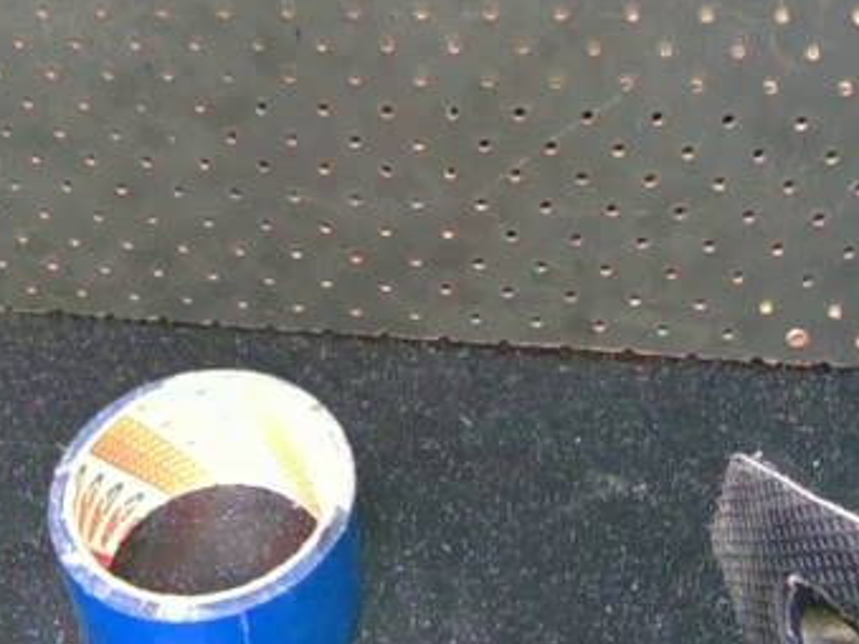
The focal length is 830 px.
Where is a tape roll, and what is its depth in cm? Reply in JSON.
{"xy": [211, 432], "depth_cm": 27.9}
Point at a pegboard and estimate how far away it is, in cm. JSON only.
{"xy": [622, 57], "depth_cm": 30.1}
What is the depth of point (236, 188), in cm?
34.9
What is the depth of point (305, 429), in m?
0.260
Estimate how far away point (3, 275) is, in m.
0.388
